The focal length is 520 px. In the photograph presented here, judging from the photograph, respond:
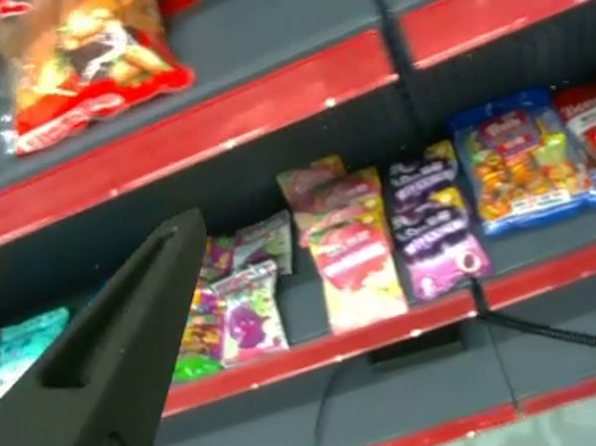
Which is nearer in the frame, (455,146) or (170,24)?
(170,24)

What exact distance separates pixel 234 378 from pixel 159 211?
317mm

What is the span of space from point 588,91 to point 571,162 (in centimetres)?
15.7

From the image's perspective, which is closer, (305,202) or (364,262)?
(364,262)

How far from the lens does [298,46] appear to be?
40.8cm

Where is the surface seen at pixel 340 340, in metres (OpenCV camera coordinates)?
(0.061, 0.167, 0.729)

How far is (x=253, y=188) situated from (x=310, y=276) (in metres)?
0.197

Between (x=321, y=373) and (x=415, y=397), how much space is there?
21.0 centimetres

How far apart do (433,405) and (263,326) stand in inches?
16.89

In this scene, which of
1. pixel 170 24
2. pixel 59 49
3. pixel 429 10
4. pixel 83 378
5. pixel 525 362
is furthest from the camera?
pixel 525 362

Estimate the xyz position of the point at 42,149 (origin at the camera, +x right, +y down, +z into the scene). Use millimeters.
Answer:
(-215, -61, 485)

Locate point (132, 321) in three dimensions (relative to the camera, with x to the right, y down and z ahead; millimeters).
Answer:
(-28, 17, 93)

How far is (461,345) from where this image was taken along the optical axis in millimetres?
1013

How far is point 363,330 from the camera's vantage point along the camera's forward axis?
716 millimetres

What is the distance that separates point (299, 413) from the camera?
1077 millimetres

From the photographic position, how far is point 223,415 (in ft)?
3.777

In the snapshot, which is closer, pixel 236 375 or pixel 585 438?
pixel 236 375

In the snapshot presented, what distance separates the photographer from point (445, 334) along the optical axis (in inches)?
40.54

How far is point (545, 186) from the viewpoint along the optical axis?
26.57 inches

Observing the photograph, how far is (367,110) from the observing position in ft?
2.648

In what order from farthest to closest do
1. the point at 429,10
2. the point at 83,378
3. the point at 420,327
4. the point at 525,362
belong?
the point at 525,362, the point at 420,327, the point at 429,10, the point at 83,378

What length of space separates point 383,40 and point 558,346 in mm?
789

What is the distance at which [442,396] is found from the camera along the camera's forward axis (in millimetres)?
977
